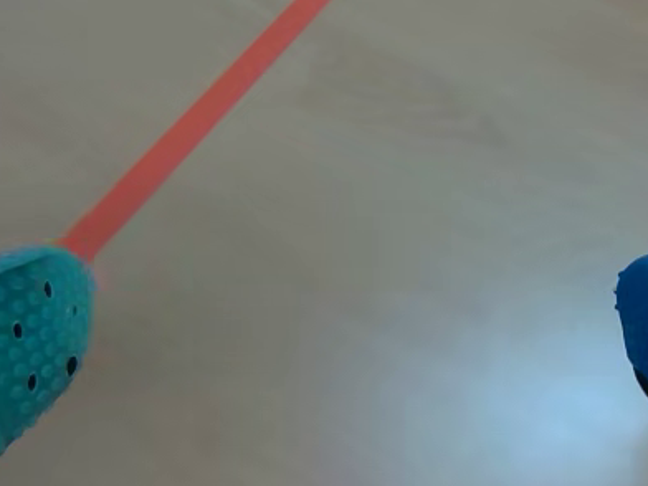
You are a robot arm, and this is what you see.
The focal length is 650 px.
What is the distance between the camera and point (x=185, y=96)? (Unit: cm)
40.0
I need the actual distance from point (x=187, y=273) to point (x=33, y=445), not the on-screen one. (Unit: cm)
10.2
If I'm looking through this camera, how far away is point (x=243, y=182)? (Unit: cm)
36.9
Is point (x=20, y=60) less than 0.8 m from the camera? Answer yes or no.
yes
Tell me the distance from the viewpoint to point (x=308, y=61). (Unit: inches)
16.4
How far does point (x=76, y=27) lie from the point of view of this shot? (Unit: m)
0.427
